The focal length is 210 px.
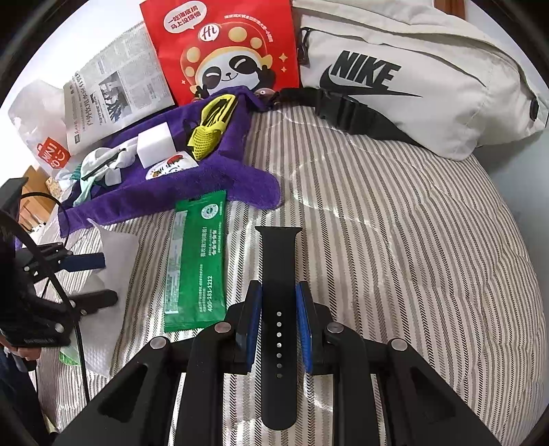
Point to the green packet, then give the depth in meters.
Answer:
(196,261), 0.159 meters

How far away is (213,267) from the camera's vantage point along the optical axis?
154mm

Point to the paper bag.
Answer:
(223, 48)

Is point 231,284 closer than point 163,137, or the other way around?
point 231,284

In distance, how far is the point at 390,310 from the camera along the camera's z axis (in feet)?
0.388

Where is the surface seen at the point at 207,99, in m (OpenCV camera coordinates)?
(-0.120, -0.224, 0.285)

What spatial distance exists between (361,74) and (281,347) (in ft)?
0.943

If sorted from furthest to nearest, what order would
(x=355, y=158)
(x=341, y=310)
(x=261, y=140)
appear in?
(x=261, y=140) → (x=355, y=158) → (x=341, y=310)

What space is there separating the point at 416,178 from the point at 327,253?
132 millimetres

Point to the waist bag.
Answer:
[429, 75]

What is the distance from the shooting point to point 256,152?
232mm

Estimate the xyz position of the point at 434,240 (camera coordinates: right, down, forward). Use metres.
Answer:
(0.128, 0.006, 0.140)

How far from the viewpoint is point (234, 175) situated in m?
0.168

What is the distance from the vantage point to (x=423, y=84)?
140 millimetres

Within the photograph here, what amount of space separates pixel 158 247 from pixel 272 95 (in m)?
0.285

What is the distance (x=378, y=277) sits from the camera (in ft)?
0.438

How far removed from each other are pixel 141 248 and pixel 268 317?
0.501 feet

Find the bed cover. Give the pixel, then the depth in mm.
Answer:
(395,240), 146 mm

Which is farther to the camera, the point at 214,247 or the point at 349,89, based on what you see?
the point at 349,89

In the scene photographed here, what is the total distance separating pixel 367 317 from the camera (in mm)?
120

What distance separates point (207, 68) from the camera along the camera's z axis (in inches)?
9.77

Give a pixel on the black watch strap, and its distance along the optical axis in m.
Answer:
(279, 319), 0.114 m
